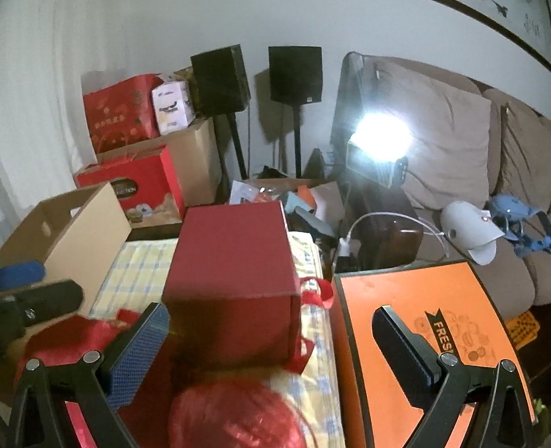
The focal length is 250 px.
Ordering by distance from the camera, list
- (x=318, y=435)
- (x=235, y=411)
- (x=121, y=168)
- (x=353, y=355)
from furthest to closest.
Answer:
(x=121, y=168) > (x=353, y=355) > (x=318, y=435) > (x=235, y=411)

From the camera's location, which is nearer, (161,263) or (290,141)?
(161,263)

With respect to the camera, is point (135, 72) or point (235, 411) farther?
point (135, 72)

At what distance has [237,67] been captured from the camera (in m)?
0.644

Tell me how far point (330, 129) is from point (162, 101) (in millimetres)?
725

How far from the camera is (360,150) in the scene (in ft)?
1.772

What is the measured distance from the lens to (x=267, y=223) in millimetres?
218

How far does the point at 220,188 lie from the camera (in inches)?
35.31

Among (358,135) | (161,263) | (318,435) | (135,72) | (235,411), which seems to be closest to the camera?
(235,411)

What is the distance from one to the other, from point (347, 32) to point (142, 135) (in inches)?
34.61

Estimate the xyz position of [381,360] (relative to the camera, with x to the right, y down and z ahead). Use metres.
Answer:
(0.109, 0.137, 0.205)

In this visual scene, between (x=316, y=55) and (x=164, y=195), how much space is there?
687 millimetres

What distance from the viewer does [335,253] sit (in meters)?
0.554

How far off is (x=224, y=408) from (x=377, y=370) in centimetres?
15.7

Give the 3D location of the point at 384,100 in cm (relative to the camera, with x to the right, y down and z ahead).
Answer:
(37.3, -42.2, 70.4)

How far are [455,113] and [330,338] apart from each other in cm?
91.2

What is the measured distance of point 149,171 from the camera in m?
0.619

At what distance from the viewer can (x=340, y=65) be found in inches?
33.76

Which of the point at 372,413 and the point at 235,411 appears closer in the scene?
the point at 235,411

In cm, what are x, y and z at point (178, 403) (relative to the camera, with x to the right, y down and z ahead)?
(-6.8, 12.6, 12.8)

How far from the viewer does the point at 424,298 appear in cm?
25.9

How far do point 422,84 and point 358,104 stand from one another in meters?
0.270

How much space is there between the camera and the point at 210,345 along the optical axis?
188 millimetres
